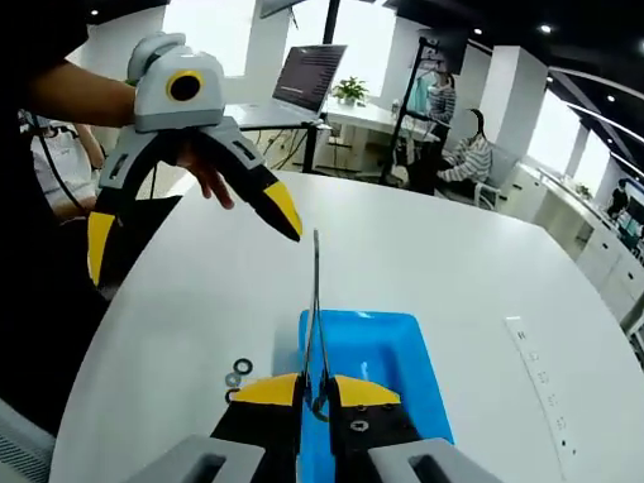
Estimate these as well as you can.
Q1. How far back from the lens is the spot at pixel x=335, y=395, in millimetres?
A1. About 89 mm from the camera.

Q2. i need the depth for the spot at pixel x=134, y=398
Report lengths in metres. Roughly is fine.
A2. The depth is 0.17 m.

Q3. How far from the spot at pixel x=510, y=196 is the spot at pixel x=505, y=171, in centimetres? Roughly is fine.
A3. They're about 121 cm apart.

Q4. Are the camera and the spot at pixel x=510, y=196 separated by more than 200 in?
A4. no

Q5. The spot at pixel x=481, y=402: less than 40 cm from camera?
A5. yes

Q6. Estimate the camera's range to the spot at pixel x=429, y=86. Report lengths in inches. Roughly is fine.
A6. Roughly 58 in.

